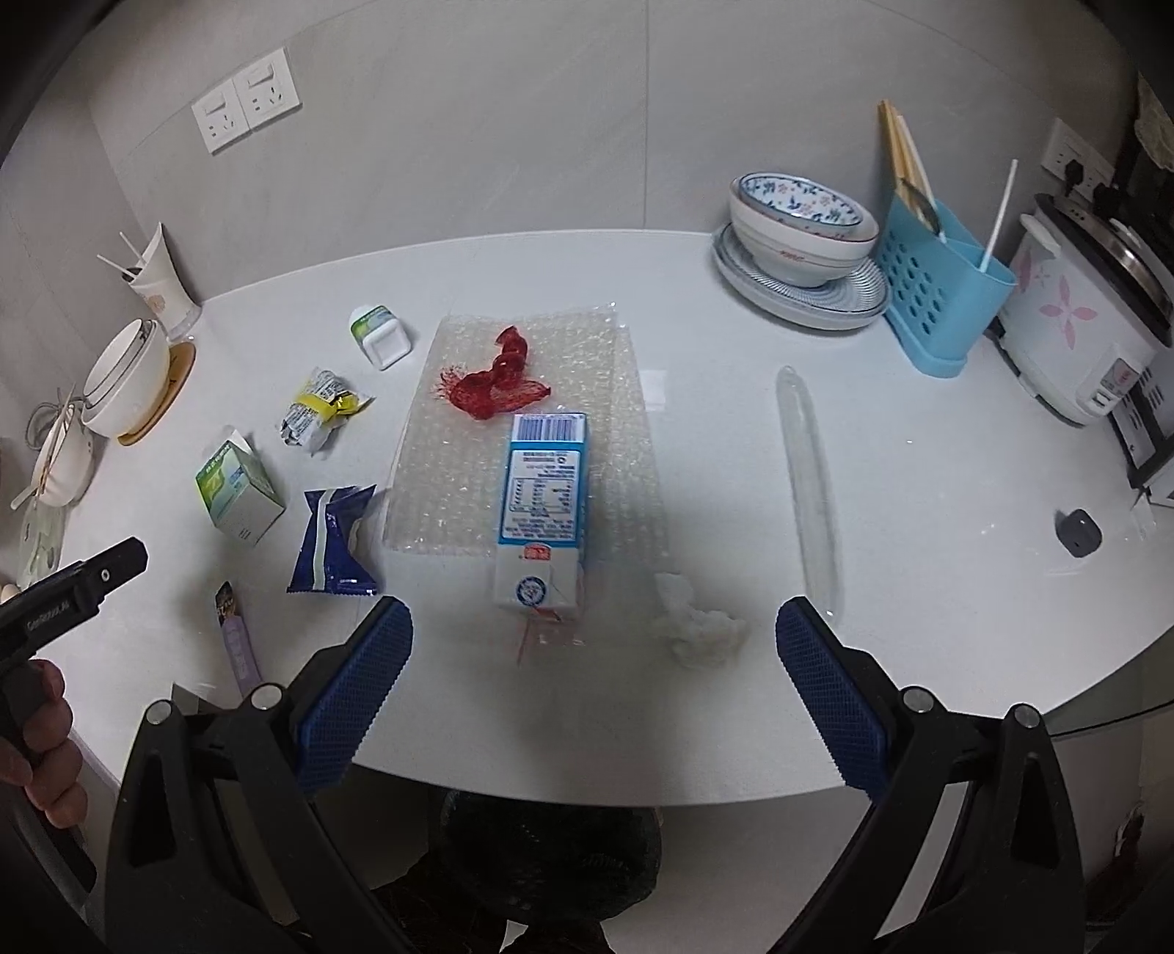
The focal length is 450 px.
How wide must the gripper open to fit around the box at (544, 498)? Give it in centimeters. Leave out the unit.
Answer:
4.3
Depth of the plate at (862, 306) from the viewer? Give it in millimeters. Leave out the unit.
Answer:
375
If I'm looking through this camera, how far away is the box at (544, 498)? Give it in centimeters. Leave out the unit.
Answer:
22.9
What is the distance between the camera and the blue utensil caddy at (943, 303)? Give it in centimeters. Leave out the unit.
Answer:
30.0
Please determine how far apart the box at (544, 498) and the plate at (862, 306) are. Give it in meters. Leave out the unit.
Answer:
0.376
